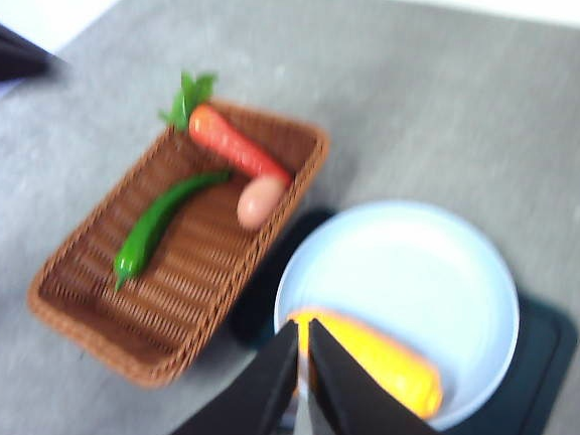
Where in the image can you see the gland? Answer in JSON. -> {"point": null}
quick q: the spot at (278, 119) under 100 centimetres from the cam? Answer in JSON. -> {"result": true}
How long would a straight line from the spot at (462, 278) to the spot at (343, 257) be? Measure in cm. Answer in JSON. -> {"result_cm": 11.0}
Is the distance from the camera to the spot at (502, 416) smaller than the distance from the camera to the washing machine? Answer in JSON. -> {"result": null}
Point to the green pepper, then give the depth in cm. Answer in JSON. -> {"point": [158, 226], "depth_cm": 48.9}
